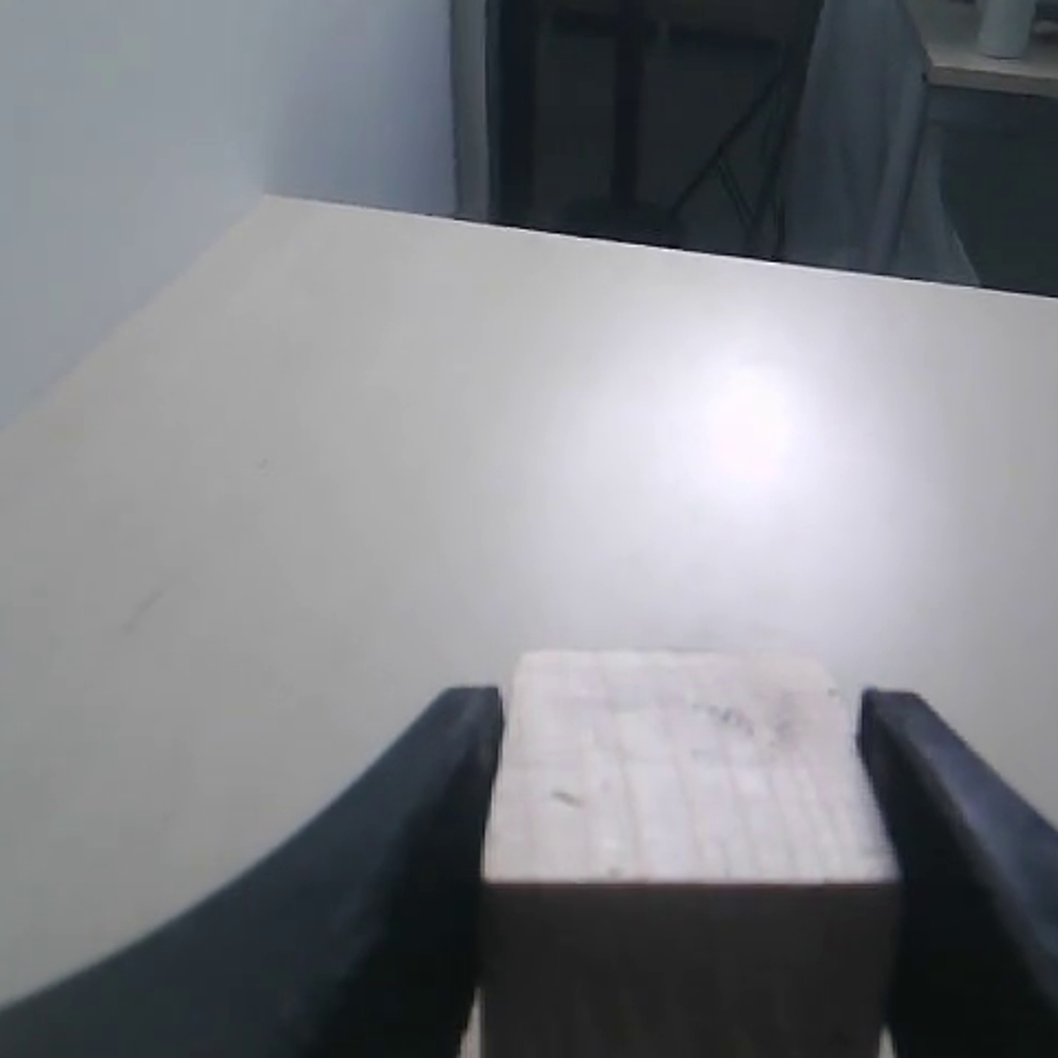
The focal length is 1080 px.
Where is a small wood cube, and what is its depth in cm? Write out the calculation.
Pixel: (691, 902)
Edge pixels: (486, 855), (891, 855)
Size in the image = 891 - 486 = 405 px
Real size ≈ 3.4 cm
Depth = focal length · real size / size in the image = 1080 · 3.4 / 405 = 9.1 cm
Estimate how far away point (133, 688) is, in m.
0.464
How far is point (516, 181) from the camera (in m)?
1.812
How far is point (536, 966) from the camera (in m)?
0.067
